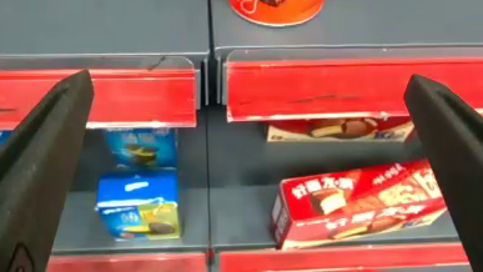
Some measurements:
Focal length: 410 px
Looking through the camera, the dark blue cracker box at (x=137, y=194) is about 0.494 m away.
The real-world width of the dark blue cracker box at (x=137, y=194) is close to 0.095 m.
